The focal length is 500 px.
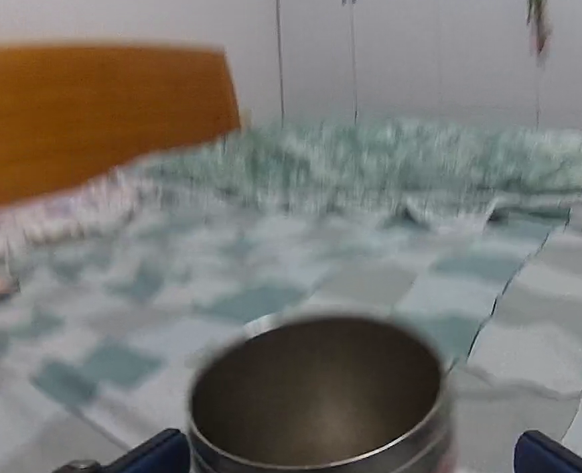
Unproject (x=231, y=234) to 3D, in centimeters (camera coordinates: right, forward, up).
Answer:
(-10.5, 87.4, 0.5)

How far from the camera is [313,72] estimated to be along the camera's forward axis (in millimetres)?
2408

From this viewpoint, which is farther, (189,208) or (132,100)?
(132,100)

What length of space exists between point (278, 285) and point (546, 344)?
31.1 cm

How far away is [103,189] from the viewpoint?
121.0cm

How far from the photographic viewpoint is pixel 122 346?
17.10 inches

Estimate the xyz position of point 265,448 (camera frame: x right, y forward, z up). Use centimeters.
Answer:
(-0.9, 14.0, -6.3)

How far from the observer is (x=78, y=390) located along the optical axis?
33.9 centimetres

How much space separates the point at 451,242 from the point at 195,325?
408mm

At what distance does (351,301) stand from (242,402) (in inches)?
14.79

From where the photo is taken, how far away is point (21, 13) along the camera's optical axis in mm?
1402

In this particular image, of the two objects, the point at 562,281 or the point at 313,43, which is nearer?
the point at 562,281

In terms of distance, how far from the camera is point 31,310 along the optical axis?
1.916 feet

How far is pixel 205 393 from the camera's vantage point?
0.13 meters

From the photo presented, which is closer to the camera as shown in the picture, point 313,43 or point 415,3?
point 415,3

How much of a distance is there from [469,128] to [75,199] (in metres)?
0.94

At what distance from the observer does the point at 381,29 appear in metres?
2.15

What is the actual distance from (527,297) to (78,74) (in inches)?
62.14

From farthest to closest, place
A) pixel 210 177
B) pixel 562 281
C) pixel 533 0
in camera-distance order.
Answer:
pixel 533 0
pixel 210 177
pixel 562 281

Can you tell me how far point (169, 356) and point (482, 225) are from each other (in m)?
0.58

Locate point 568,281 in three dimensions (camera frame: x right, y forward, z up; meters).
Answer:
(0.316, 0.507, -0.044)

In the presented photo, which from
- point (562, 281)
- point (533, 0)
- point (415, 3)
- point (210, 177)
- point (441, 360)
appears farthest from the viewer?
point (415, 3)

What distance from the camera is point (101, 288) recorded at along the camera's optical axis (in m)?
0.65
